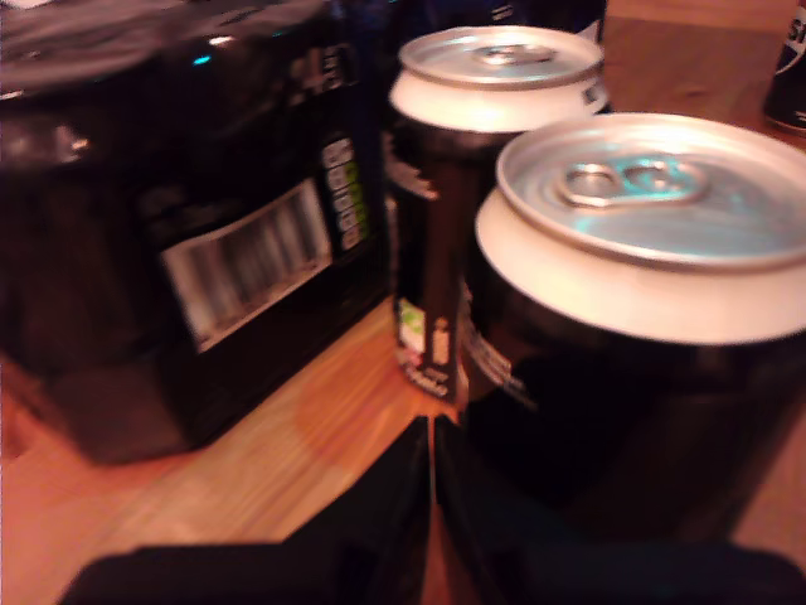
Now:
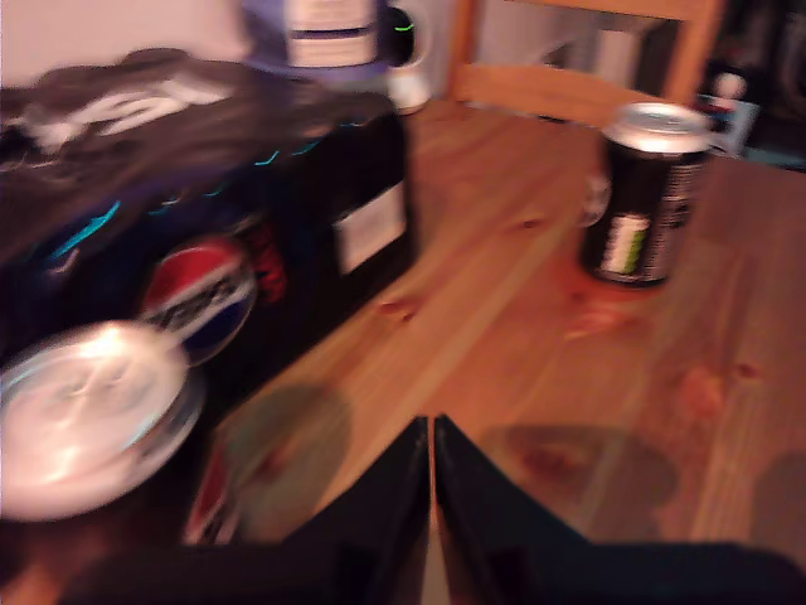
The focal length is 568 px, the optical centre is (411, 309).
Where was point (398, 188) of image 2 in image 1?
[594, 27]
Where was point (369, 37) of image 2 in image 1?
out of view
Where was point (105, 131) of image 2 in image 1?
out of view
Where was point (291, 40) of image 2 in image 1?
out of view
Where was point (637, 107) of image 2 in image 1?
out of view
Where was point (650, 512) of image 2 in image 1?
out of view
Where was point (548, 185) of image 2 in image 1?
[697, 66]
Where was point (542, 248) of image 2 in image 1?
[716, 110]
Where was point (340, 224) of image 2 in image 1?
hidden
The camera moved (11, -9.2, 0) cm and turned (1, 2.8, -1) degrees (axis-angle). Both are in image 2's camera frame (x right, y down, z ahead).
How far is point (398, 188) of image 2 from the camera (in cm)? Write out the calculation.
Same point in image 1: (594, 27)
Lens distortion: small
Without the rotation = (594, 27) rotated by (-1, -2.8, 1) degrees = (567, 46)
Shift in x = 567 - 398 = 169 px
Pixels from centre = 567 - 411 = 156 px
Depth = (focal length * move right - pixels from centre * move ahead) / shift = (568 * 11 - 156 * 0) / 169 = (6248 - 0) / 169 = 6248 / 169 = 37.0 cm
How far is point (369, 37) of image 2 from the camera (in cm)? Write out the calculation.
Same point in image 1: out of view, so can't triangulate
Depth ~ 53.2 cm
